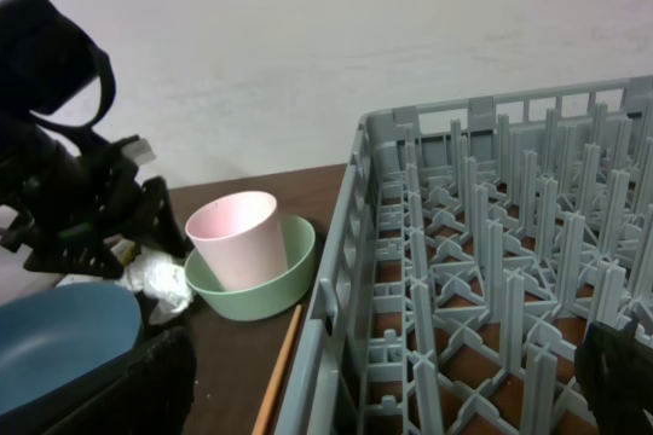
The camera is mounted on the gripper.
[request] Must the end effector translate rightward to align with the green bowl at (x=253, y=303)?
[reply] No.
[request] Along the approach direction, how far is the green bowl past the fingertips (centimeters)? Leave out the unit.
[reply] 19
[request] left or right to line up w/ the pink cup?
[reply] left
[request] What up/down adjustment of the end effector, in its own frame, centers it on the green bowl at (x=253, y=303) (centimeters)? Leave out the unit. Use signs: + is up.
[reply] -12
